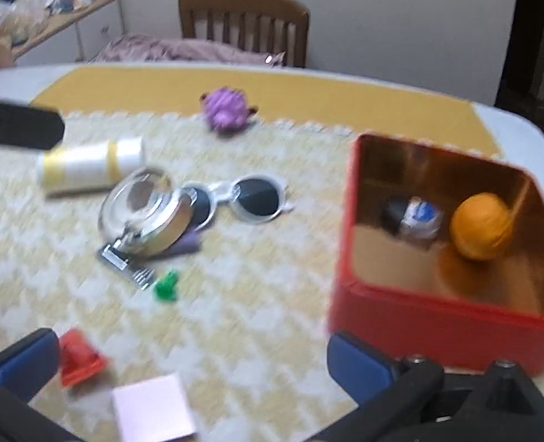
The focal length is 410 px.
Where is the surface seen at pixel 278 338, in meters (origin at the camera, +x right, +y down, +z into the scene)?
(0.006, 0.079, 0.272)

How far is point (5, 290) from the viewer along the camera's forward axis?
0.920 feet

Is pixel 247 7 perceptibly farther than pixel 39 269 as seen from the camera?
Yes

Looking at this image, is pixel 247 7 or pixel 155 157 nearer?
pixel 155 157

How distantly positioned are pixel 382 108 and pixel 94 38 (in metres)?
0.891

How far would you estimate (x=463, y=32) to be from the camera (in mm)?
1136

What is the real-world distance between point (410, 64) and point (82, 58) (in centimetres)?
100.1

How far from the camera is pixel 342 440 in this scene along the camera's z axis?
6.2 cm

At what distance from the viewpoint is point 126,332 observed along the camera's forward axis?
0.265 m

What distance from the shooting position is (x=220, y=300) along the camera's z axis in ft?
0.961

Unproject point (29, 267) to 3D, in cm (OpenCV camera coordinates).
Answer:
(-20.1, 3.9, 30.1)

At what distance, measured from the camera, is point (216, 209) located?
1.207 feet

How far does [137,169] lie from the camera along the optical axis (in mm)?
366

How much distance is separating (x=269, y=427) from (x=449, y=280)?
188 mm

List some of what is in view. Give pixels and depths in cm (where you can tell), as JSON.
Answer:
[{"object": "wooden chair", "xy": [243, 18], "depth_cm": 114.5}, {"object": "round silver mirror", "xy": [143, 213]}, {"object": "cluttered side cabinet", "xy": [37, 8], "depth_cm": 82.0}, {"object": "small jar", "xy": [416, 216], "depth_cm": 34.1}, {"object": "red cap", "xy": [81, 355], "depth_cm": 22.5}, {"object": "white-yellow tube", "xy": [92, 165], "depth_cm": 35.7}]

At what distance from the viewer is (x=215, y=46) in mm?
1064

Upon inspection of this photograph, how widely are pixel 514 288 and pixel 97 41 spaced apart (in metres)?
1.170

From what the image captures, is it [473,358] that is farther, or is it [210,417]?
[473,358]
